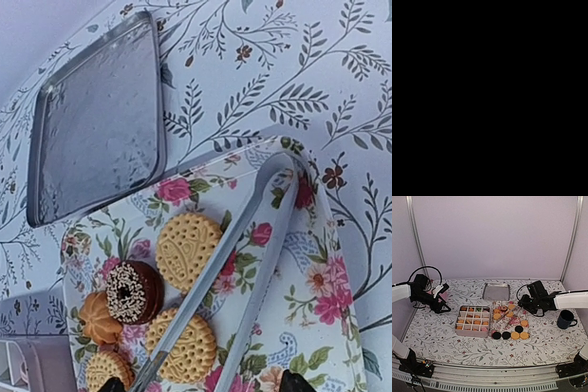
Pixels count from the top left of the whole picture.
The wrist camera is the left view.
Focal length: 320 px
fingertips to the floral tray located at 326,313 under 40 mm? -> No.
